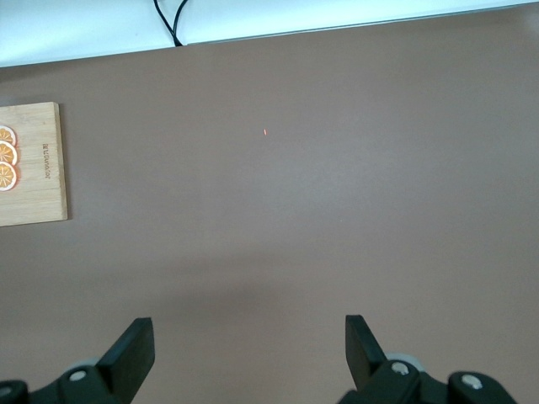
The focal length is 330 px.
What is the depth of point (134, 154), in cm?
64.9
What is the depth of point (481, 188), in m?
0.627
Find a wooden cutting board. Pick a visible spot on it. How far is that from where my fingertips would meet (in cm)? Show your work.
Where the fingertips would meet: at (250, 321), depth ≈ 16.4 cm
Wooden cutting board: at (32, 181), depth ≈ 64.3 cm
Forward = object depth − fingertip depth = 64.3 − 16.4 = 47.9 cm
Right of the fingertips ≈ -46.5 cm
Down from the fingertips ≈ -10.4 cm
Total distance = √(forward² + right² + down²) = √(47.9² + (-46.5)² + (-10.4)²) = 67.6 cm
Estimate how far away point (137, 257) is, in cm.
64.4
